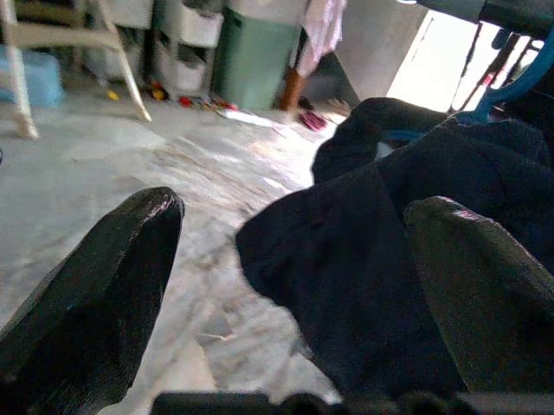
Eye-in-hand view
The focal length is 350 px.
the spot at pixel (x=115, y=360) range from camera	67 mm
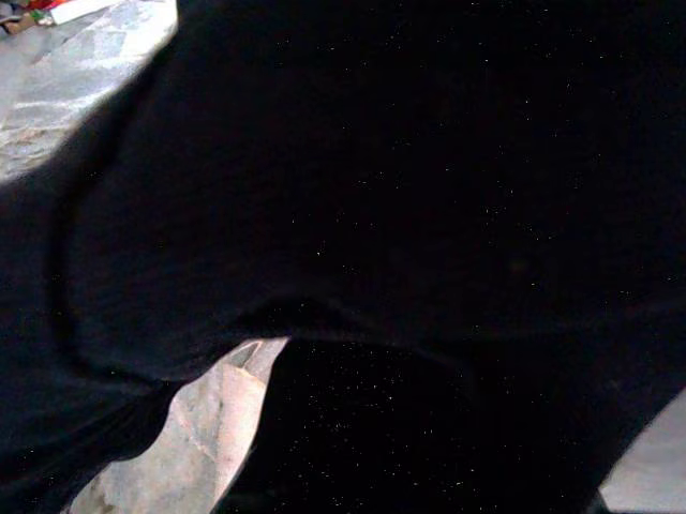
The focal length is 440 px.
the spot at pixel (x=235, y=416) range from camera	779 mm
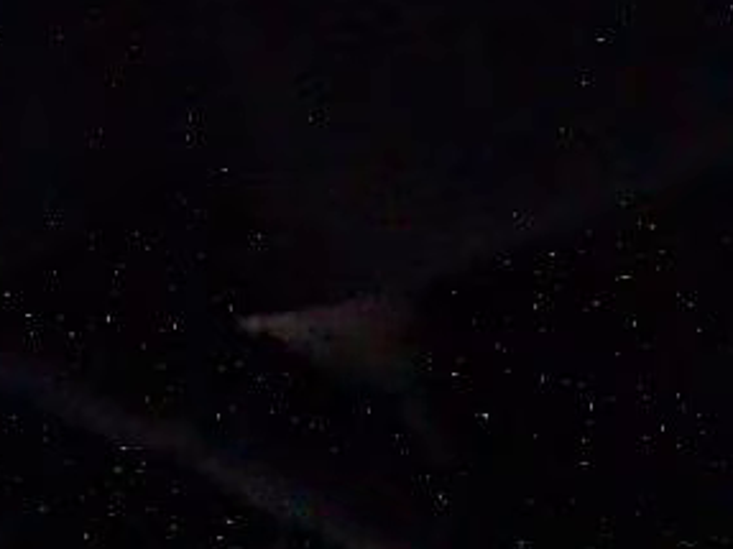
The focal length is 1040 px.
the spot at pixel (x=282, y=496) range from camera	62 mm
